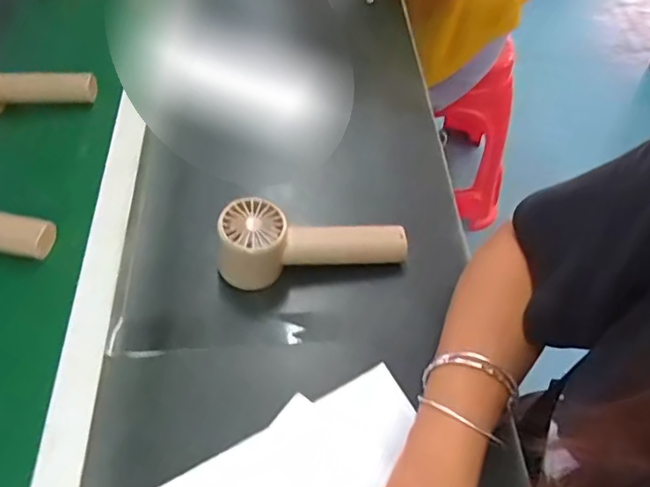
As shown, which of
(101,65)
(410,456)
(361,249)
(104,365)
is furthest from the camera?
(101,65)

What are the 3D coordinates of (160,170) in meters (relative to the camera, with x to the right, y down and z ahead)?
(-0.164, -0.073, 0.517)

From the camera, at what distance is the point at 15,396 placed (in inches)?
18.20

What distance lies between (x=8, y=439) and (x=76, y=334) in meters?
0.128

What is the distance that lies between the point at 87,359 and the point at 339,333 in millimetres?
197

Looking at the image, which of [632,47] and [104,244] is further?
[632,47]

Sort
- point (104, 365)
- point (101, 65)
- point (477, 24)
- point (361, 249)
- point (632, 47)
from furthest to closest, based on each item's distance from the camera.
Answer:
point (632, 47) > point (477, 24) > point (101, 65) > point (361, 249) > point (104, 365)

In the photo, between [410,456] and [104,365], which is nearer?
[410,456]

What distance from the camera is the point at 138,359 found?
0.401m

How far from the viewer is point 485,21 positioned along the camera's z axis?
0.918m

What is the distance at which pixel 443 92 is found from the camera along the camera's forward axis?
94.1 cm

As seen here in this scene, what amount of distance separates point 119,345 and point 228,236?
0.397 feet

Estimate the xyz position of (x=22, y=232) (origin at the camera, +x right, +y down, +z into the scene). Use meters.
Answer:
(-0.268, -0.010, 0.454)

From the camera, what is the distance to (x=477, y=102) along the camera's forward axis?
107.3 cm

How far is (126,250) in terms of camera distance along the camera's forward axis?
457 millimetres

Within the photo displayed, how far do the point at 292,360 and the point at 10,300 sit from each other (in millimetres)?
281

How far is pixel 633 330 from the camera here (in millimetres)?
260

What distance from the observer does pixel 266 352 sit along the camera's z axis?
0.417m

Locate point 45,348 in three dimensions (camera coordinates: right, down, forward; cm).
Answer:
(-26.6, 10.0, 48.9)

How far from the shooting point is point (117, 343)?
1.328 feet

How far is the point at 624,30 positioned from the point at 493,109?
1.083 m

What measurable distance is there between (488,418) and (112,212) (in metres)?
0.364
